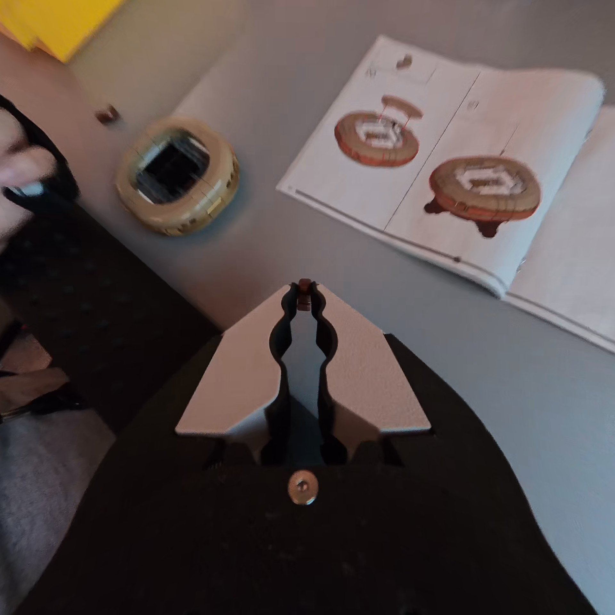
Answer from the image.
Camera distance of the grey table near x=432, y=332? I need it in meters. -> I'd estimate 0.181m.
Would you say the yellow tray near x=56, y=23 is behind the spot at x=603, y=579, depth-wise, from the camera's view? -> Yep.
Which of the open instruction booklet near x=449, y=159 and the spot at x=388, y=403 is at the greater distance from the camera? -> The more distant is the open instruction booklet near x=449, y=159.
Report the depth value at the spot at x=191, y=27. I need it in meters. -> About 0.276m from the camera.
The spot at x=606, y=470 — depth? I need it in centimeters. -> Close to 15.1cm.
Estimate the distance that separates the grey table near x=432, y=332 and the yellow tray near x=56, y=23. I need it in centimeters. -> Looks like 47.6cm.
